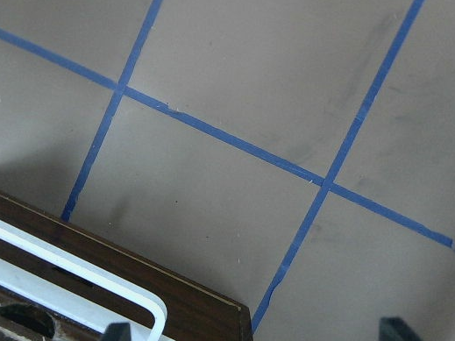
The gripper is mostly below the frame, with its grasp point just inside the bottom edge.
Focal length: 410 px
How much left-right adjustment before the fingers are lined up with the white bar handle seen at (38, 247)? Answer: 14.1 centimeters to the left
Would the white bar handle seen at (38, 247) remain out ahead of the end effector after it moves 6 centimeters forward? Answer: Yes
